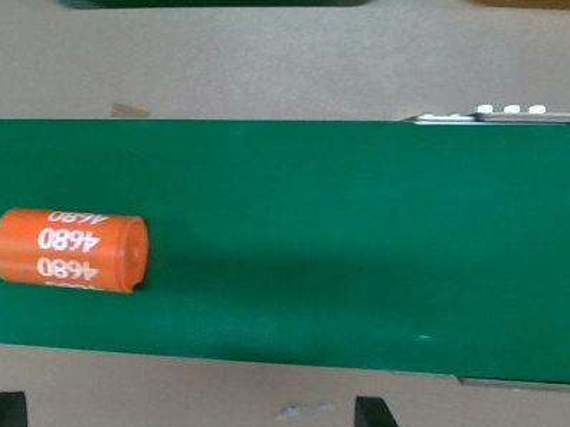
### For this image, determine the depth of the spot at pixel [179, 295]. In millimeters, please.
342mm

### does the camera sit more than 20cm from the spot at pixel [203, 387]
yes

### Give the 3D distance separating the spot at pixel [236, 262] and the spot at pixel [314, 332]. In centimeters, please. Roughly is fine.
6cm

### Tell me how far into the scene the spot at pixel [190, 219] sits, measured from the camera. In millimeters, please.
336mm

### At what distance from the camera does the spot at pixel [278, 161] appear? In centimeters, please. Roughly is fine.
33cm

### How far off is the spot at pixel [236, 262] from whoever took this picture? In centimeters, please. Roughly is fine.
34cm

